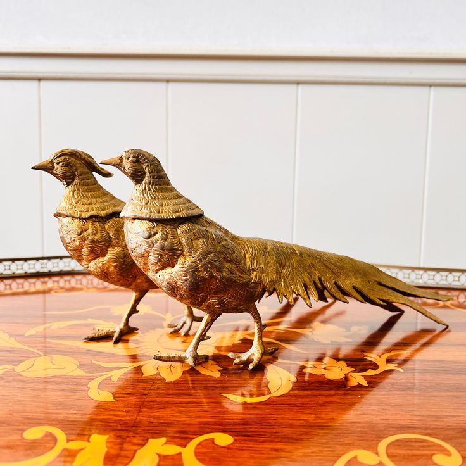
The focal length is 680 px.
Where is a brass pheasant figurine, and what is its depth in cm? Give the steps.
Position in the image: (235, 261)
Edge pixels: (121, 215), (446, 324)
Span in pixels = sqrt((446 - 121)^2 + (324 - 215)^2) = 343 px
Physical span: about 27.0 cm
Distance = focal length * physical span / span in pixels = 680 * 27.0 / 343 = 53.5 cm
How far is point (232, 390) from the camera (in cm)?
51.5
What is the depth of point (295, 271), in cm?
56.5
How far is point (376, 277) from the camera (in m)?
0.618
